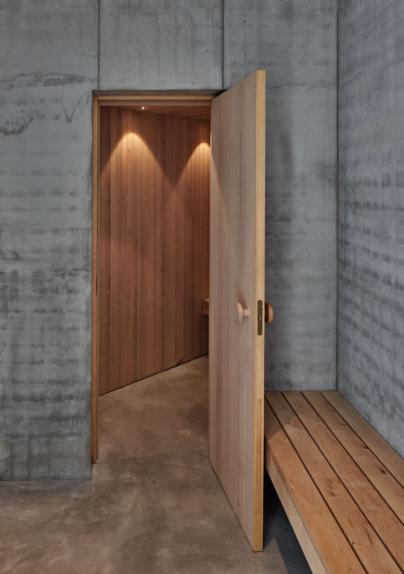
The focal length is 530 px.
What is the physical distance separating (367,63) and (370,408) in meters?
1.69

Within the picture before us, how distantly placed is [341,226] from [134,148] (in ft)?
7.34

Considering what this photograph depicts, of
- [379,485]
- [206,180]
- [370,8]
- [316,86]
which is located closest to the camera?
[379,485]

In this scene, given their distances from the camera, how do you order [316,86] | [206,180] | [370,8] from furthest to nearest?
[206,180] → [316,86] → [370,8]

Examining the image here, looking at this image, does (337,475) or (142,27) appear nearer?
(337,475)

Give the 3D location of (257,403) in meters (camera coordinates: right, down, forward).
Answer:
(0.24, 0.51, 2.31)

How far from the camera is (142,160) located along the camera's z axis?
15.2 feet

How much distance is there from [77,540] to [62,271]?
139cm

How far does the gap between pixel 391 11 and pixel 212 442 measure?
7.90 feet

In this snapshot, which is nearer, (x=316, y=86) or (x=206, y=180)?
(x=316, y=86)

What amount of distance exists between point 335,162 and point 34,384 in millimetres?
2133

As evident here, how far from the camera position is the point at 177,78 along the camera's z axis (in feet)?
9.59

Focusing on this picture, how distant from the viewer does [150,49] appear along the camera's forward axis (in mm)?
2909

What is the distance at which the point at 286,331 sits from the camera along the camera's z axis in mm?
3077

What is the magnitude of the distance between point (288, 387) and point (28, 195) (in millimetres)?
1850

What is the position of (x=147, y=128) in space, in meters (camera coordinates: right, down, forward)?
(-0.48, -1.40, 4.68)

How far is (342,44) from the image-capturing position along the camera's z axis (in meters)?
2.89

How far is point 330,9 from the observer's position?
294 cm

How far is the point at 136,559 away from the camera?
2.31 m

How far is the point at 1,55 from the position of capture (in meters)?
2.88

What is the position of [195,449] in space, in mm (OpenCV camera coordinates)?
(-41, 1049, 3416)

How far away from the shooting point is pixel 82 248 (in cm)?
298

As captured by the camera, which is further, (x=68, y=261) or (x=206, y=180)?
(x=206, y=180)
